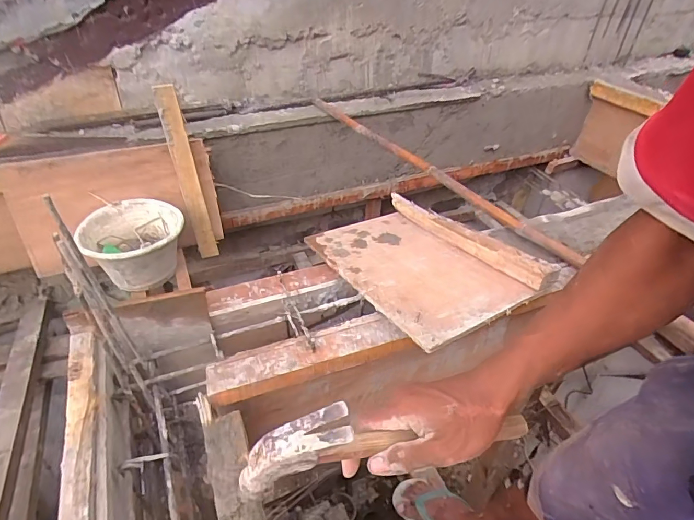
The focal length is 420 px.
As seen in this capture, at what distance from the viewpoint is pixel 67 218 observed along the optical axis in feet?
3.73

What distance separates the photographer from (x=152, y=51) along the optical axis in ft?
4.15

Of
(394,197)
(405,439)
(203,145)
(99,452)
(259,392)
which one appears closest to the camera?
(405,439)

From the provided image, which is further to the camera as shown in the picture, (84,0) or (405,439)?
(84,0)

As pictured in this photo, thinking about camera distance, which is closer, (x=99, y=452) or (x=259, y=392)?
(x=99, y=452)

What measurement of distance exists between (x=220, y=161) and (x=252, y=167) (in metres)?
0.12

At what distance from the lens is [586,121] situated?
6.439 ft

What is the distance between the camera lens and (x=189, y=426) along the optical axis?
0.80 metres

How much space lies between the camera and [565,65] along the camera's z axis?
6.455ft

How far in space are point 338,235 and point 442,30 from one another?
3.988 feet

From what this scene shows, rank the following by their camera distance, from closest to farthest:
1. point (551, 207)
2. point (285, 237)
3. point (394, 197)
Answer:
point (394, 197), point (285, 237), point (551, 207)

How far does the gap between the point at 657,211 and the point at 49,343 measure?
5.355 feet

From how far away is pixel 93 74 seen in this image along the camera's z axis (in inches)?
47.95

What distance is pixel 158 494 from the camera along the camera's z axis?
65.9 cm

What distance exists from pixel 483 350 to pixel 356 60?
3.951 feet

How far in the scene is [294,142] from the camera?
145.2 cm

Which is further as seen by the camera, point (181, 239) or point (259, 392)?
point (181, 239)

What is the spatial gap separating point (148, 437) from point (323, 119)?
1117mm

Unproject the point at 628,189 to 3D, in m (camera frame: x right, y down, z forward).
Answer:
(0.247, -0.062, 0.367)

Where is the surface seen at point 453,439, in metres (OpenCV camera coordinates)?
(0.086, 0.145, 0.337)

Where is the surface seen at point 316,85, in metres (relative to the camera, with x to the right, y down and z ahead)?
(-0.112, -0.641, 1.530)

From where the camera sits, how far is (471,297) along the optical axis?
0.72 meters

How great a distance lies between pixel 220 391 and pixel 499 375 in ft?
1.35
